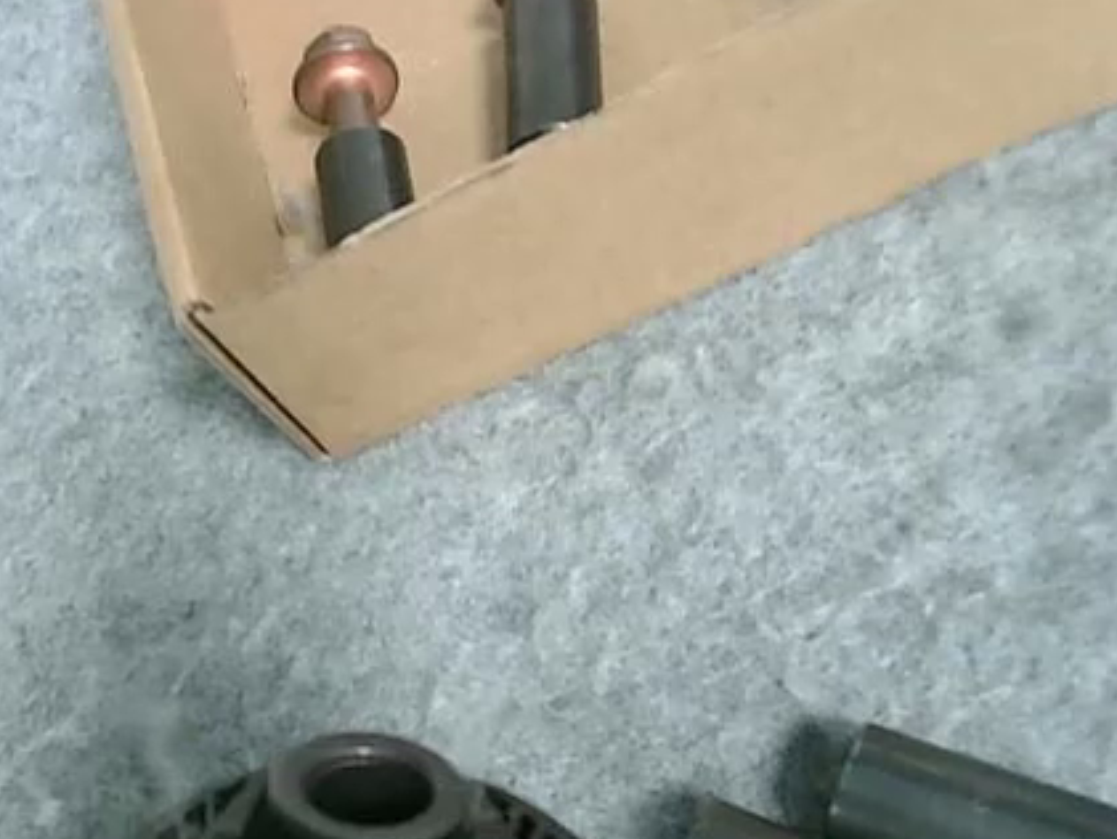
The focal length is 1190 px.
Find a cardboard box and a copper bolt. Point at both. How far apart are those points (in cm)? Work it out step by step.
Cardboard box: pixel (794, 83), depth ~ 16.8 cm
Copper bolt: pixel (346, 78), depth ~ 23.0 cm
Gap in the image plane ~ 7.2 cm
Depth gap = 23.0 - 16.8 = 6.2 cm
Straight-line distance = sqrt(gap in the image plane**2 + depth gap**2) = sqrt(7.2**2 + 6.2**2) = 9.5 cm
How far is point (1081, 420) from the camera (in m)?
0.17
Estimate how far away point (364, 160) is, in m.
0.22
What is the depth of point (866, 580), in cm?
17.9
